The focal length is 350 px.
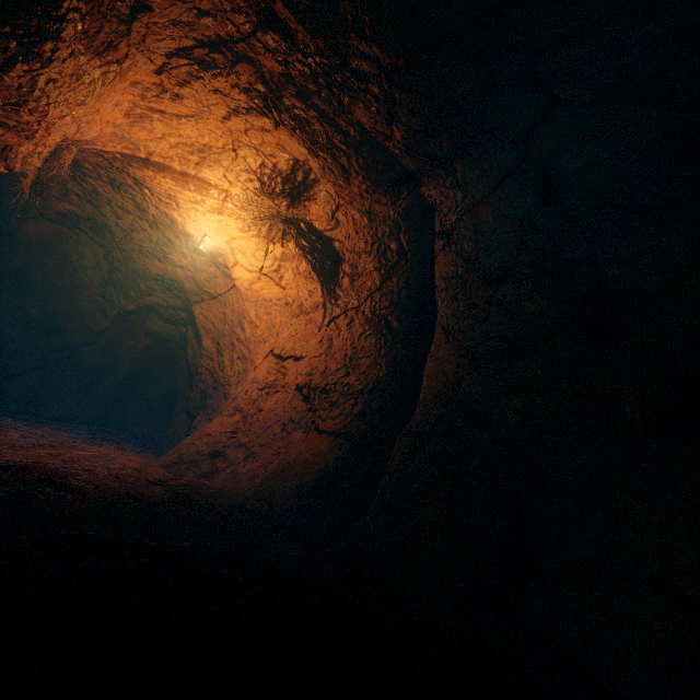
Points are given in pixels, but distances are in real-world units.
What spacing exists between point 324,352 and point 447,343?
206 centimetres

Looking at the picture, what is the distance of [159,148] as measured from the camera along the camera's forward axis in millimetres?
6035

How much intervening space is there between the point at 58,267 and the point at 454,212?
9525 mm

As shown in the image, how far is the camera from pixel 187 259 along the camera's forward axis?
27.2ft

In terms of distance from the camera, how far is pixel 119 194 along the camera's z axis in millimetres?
7098

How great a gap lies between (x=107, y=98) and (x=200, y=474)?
17.8 ft

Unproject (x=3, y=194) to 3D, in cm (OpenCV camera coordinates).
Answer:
(-755, -340, 763)

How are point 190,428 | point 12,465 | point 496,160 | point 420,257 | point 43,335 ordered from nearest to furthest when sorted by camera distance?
point 12,465, point 496,160, point 420,257, point 190,428, point 43,335

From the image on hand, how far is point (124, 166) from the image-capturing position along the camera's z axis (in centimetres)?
638

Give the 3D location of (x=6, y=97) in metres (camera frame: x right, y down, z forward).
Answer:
(-3.23, -2.37, 3.29)

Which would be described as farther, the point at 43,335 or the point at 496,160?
the point at 43,335

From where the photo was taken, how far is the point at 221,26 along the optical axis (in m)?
3.70

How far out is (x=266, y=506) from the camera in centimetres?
377

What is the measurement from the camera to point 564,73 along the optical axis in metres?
3.37

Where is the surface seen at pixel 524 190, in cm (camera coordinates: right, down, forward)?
(195, -178, 391)

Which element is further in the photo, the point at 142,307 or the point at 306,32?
the point at 142,307

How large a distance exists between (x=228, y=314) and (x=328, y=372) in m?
4.61

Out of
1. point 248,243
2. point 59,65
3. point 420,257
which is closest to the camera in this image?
point 59,65

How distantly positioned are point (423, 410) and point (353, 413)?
98 cm

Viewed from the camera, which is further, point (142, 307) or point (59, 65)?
point (142, 307)

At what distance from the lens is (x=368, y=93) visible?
378 centimetres

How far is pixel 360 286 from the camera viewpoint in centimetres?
558

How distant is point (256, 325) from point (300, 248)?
2045 mm
